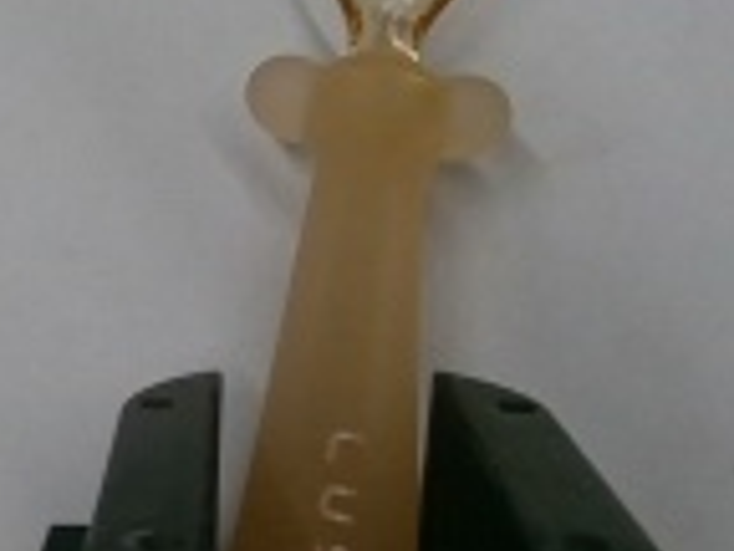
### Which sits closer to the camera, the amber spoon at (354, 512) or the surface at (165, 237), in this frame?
Looks like the amber spoon at (354, 512).

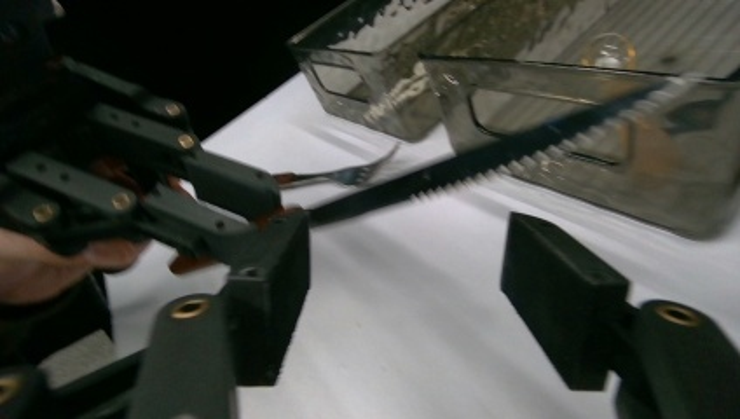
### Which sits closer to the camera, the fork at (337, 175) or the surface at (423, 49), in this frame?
Looks like the surface at (423, 49).

